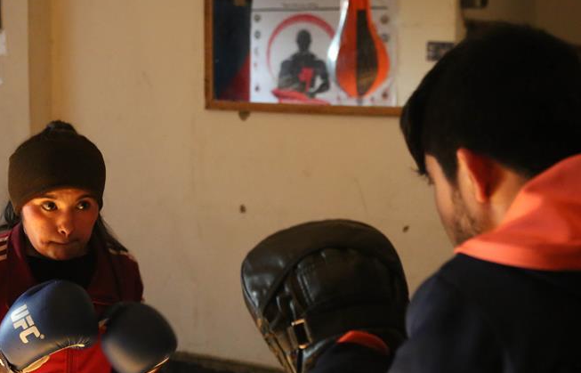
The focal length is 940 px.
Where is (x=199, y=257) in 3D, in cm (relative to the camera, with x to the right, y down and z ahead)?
(-40, 32, 416)

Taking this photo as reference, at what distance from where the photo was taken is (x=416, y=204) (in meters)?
3.74

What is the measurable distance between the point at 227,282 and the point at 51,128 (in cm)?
226

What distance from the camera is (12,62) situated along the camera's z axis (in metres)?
4.28

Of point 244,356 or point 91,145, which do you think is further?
point 244,356

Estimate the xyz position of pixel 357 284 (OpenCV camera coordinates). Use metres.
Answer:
(0.08, 0.12, 1.17)

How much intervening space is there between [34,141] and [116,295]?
352mm

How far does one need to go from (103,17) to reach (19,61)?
17.4 inches

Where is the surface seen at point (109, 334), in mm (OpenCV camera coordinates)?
(-338, 276, 1741)

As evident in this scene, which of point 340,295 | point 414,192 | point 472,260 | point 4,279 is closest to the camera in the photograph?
point 472,260

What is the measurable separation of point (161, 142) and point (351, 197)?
36.1 inches

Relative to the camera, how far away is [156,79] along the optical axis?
4144 mm

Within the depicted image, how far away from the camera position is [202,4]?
4.01 metres

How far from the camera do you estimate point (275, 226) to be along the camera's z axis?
157 inches

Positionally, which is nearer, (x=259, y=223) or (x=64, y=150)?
(x=64, y=150)

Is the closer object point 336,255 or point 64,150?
point 336,255

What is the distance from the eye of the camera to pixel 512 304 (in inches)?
36.2

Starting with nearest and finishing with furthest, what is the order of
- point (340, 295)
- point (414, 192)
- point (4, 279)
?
point (340, 295) < point (4, 279) < point (414, 192)

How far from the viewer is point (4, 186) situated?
441 cm

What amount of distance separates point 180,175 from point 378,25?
3.72ft

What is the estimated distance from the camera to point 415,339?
0.94m

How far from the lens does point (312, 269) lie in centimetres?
119

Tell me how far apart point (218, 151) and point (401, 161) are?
82 cm
